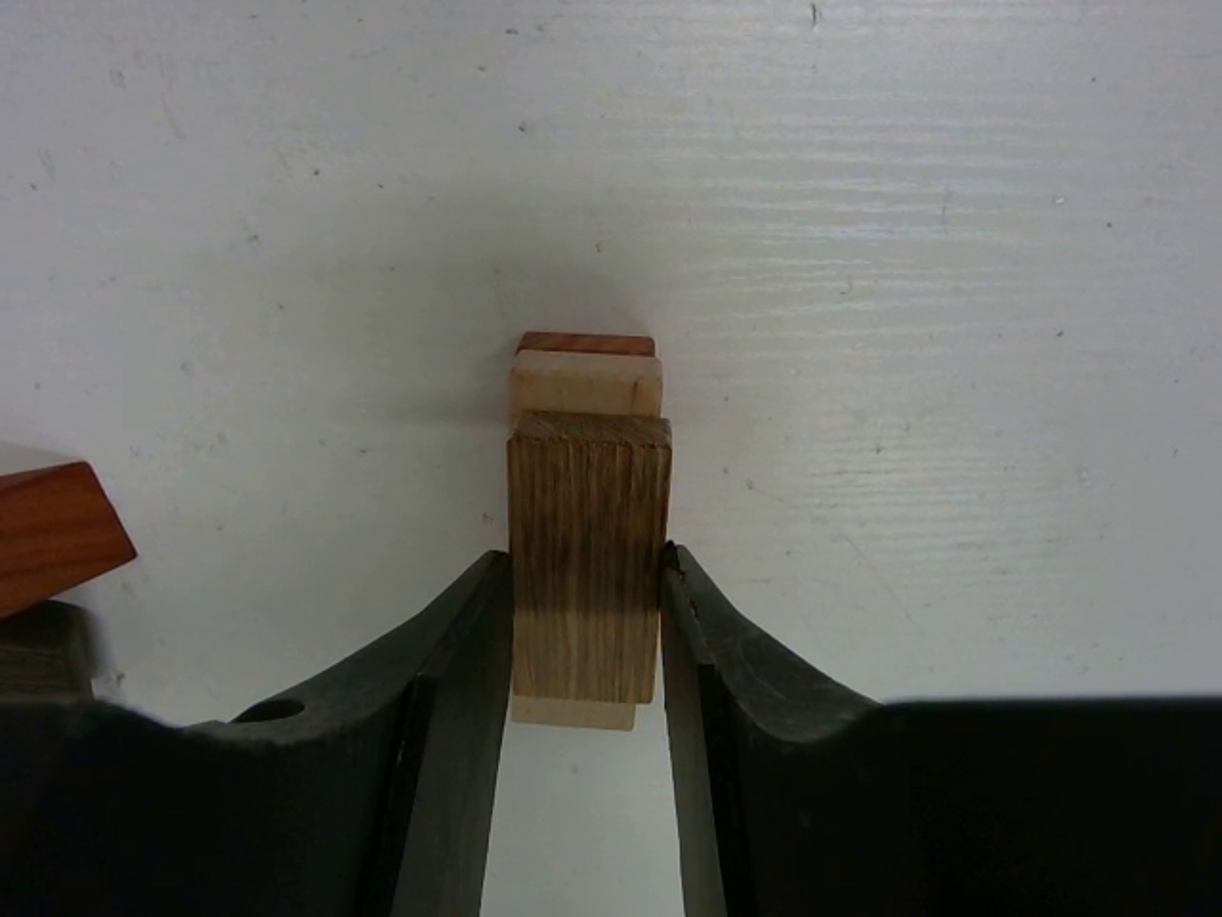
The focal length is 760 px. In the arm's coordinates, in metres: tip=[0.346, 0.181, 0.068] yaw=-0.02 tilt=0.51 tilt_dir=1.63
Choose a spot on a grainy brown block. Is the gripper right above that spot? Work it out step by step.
Grainy brown block: at (587, 472)
Spot straight below the gripper: (588, 561)
Offset right in the image ≈ 0.001 m
Offset up in the image ≈ 0.021 m
Image right, in the arm's axes = (cos(yaw), sin(yaw)) = (cos(-0.02), sin(-0.02)) = (1.000, -0.020)
Image up, in the arm's axes = (-sin(yaw), cos(yaw)) = (0.020, 1.000)
Move = offset right × image right + offset up × image up = 0.001 × (1.000, -0.020) + 0.021 × (0.020, 1.000) = (0.001, 0.021) m
Goal = tip + move = (0.346, 0.181) + (0.001, 0.021) = (0.347, 0.202) m
Length of the move = √(0.001² + 0.021²) = 0.021 m
Lined up (within 0.02 m)? 0.021 ≥ 0.02, so no
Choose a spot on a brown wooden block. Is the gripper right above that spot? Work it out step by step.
Brown wooden block: at (62, 530)
Spot straight below the gripper: (588, 561)
Offset right in the image ≈ -0.135 m
Offset up in the image ≈ -0.011 m, after correcting for the viewing angle (in raw pixels, the point is above the landing spot)
Image right, in the arm's axes = (cos(yaw), sin(yaw)) = (cos(-0.02), sin(-0.02)) = (1.000, -0.020)
Image up, in the arm's axes = (-sin(yaw), cos(yaw)) = (0.020, 1.000)
Move = offset right × image right + offset up × image up = -0.135 × (1.000, -0.020) + (-0.011) × (0.020, 1.000) = (-0.135, -0.008) m
Goal = tip + move = (0.346, 0.181) + (-0.135, -0.008) = (0.211, 0.173) m
Length of the move = √((-0.135)² + (-0.008)²) = 0.135 m
Lined up (within 0.02 m)? 0.135 ≥ 0.02, so no
